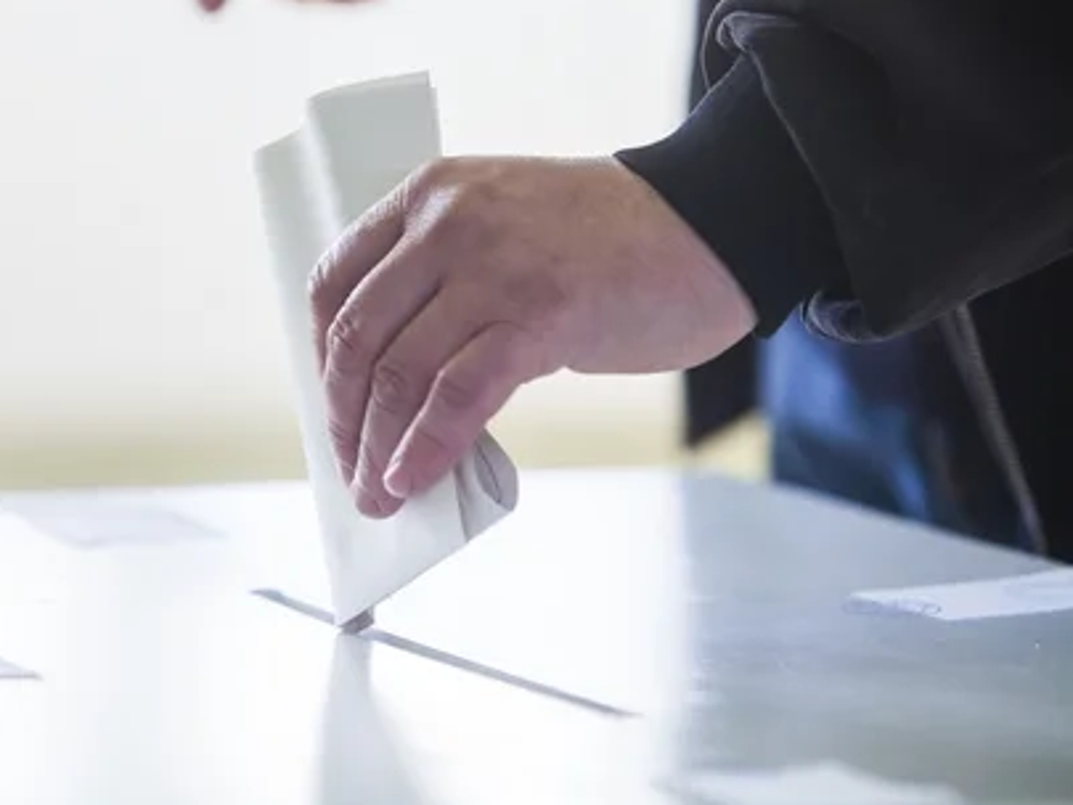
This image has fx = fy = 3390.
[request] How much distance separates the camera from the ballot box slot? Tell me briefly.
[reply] 118 cm or so.
